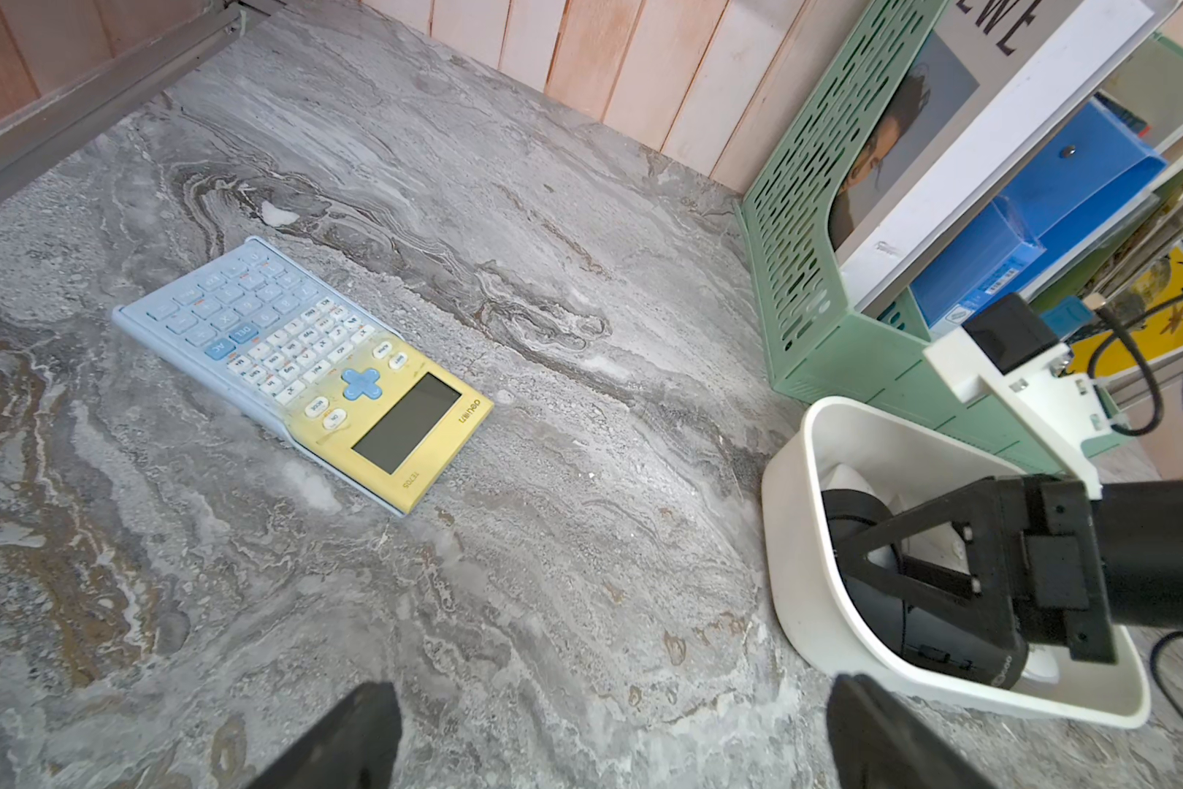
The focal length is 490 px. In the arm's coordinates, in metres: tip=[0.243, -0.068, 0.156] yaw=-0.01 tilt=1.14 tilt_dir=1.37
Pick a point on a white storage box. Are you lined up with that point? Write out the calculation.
White storage box: at (900, 456)
Spot straight below the gripper: (481, 751)
Gap right in the picture ≈ 0.267 m
Gap up in the picture ≈ 0.173 m
Picture right, in the arm's axes = (cos(yaw), sin(yaw)) = (cos(-0.01), sin(-0.01)) = (1.000, -0.010)
Picture up, in the arm's axes = (-sin(yaw), cos(yaw)) = (0.010, 1.000)
Move = gap right × picture right + gap up × picture up = 0.267 × (1.000, -0.010) + 0.173 × (0.010, 1.000) = (0.269, 0.170) m
Goal = tip + move = (0.243, -0.068) + (0.269, 0.170) = (0.512, 0.102) m
Distance to move = √(0.269² + 0.170²) = 0.318 m
Lined up (within 0.02 m)? 0.318 ≥ 0.02, so no
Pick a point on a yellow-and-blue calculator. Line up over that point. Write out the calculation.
Yellow-and-blue calculator: at (248, 322)
Spot straight below the gripper: (481, 751)
Gap right in the picture ≈ -0.145 m
Gap up in the picture ≈ 0.167 m
Picture right, in the arm's axes = (cos(yaw), sin(yaw)) = (cos(-0.01), sin(-0.01)) = (1.000, -0.010)
Picture up, in the arm's axes = (-sin(yaw), cos(yaw)) = (0.010, 1.000)
Move = gap right × picture right + gap up × picture up = -0.145 × (1.000, -0.010) + 0.167 × (0.010, 1.000) = (-0.143, 0.168) m
Goal = tip + move = (0.243, -0.068) + (-0.143, 0.168) = (0.100, 0.100) m
Distance to move = √((-0.143)² + 0.168²) = 0.221 m
Lined up before moving (within 0.02 m)? 0.221 ≥ 0.02, so no
